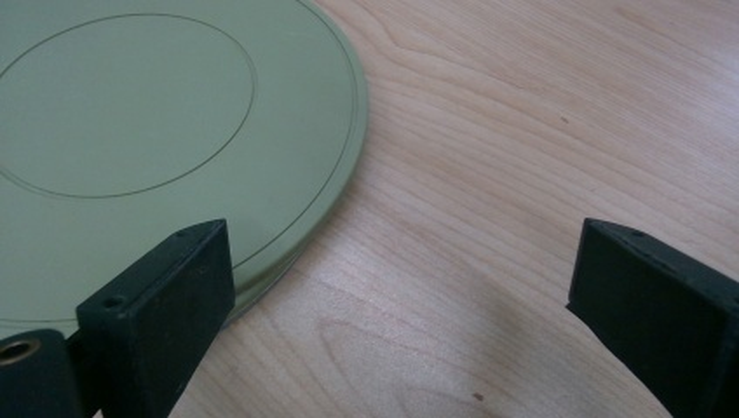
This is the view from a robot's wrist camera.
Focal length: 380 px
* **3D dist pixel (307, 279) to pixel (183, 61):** 8.1 centimetres
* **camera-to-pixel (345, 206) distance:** 13.0 centimetres
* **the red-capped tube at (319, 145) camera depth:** Red-capped tube not visible
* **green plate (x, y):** (131, 131)
